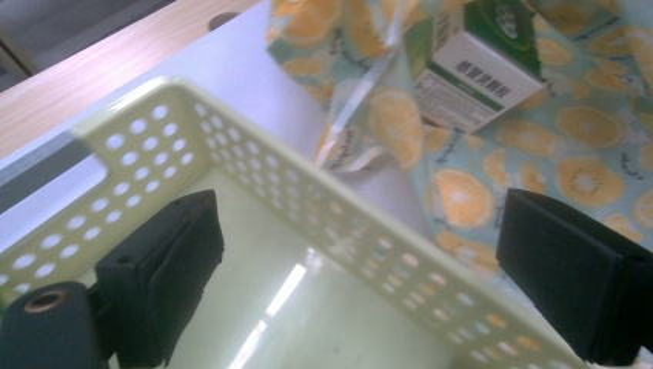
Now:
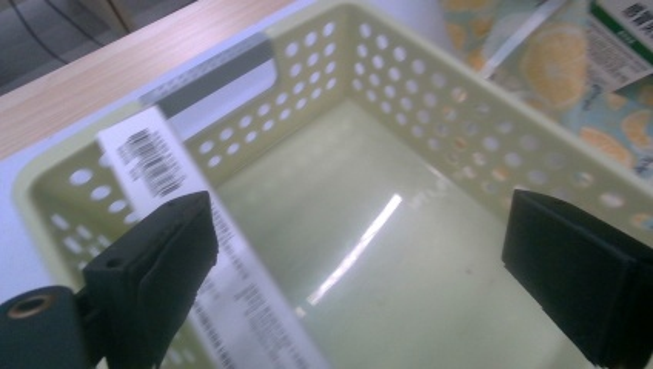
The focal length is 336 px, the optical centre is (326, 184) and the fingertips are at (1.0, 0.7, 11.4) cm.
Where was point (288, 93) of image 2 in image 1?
[129, 181]
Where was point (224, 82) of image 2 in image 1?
[36, 186]
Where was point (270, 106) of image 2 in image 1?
[107, 200]
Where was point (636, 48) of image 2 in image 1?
[477, 96]
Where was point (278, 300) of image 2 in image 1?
out of view
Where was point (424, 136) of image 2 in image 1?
[283, 208]
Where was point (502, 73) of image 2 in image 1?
[358, 129]
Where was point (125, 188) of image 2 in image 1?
out of view
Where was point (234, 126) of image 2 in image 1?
[62, 230]
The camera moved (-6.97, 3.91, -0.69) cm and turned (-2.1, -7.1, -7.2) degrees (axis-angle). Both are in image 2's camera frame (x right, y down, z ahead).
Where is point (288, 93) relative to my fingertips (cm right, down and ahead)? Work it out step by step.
Same point in image 1: (129, 181)
Lens distortion: small
With the camera's turn undone = (129, 181) rotated by (2.1, 7.1, 7.2) degrees = (183, 149)
Parallax in x = 183 − 288 = -105 px
Pixels from centre = 183 − 326 = -143 px
Depth = (focal length × move right − pixels from centre × move ahead) / parallax = (336 × (-6.97) − (-143) × (-0.69)) / (-105) = (-2341.92 − 98.67) / (-105) = -2440.59 / (-105) = 23.2 cm
Right of the camera = (x − centre x) × depth / focal length = (288 − 326) × 23.2 / 336 = -2.6 cm
Down from the camera = (y − centre y) × depth / focal length = (93 − 184) × 23.2 / 336 = -6.3 cm
Offset = (right, down, depth) − fingertips = (-2.6, -6.3, 23.2) − (1.0, 0.7, 11.4) = (-3.6, -7.0, 11.8) cm
Between the fingers? no
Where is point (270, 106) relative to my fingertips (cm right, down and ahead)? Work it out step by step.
Same point in image 1: (107, 200)
Lens distortion: small
With the camera's turn undone = (107, 200) rotated by (2.1, 7.1, 7.2) degrees = (162, 164)
Parallax in x = 162 − 270 = -108 px
Pixels from centre = 162 − 326 = -164 px
Depth = (focal length × move right − pixels from centre × move ahead) / parallax = (336 × (-6.97) − (-164) × (-0.69)) / (-108) = (-2341.92 − 113.16) / (-108) = -2455.08 / (-108) = 22.7 cm
Right of the camera = (x − centre x) × depth / focal length = (270 − 326) × 22.7 / 336 = -3.8 cm
Down from the camera = (y − centre y) × depth / focal length = (106 − 184) × 22.7 / 336 = -5.3 cm
Offset = (right, down, depth) − fingertips = (-3.8, -5.3, 22.7) − (1.0, 0.7, 11.4) = (-4.8, -6.0, 11.3) cm
Between the fingers? no
